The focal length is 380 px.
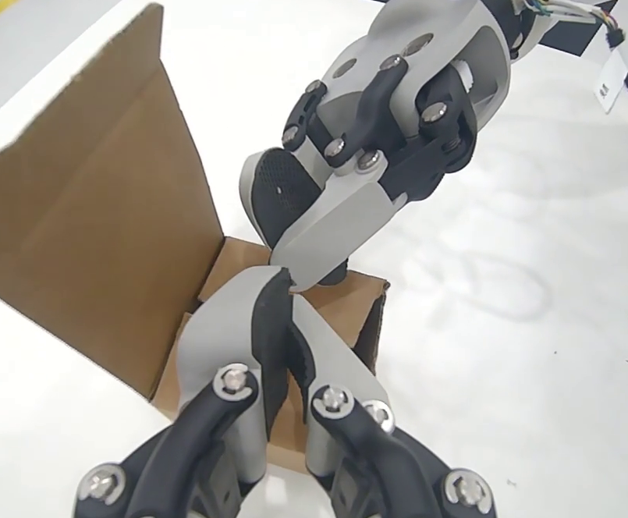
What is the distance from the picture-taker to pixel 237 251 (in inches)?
7.08

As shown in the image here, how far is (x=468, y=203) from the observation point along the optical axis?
31.9 cm

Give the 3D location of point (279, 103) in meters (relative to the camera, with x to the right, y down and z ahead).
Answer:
(-0.033, -0.145, 0.364)

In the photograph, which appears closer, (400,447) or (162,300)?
(400,447)

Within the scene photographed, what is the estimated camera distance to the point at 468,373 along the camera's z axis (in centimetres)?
23.7

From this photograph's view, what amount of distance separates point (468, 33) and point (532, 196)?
0.767ft

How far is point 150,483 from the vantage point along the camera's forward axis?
0.06 metres

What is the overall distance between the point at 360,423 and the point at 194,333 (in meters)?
0.04

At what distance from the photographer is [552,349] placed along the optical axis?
0.25 metres

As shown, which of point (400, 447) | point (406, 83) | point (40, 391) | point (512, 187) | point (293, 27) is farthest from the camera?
point (293, 27)

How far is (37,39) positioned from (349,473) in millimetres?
2112

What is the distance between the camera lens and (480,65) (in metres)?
0.15

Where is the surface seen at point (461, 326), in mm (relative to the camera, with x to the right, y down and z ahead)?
(99, 46, 255)

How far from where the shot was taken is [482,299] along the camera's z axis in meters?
0.27

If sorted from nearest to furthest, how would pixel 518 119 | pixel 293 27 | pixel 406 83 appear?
pixel 406 83 → pixel 518 119 → pixel 293 27

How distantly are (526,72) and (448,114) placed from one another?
39.9 centimetres

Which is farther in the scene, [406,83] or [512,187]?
[512,187]

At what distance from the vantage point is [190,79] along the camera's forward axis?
371 mm

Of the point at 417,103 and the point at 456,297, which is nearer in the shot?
the point at 417,103

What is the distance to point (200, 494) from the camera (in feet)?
0.22

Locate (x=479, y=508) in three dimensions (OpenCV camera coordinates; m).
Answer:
(0.032, 0.047, 0.067)

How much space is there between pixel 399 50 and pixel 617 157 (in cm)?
34.0

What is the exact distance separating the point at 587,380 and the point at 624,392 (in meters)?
0.03
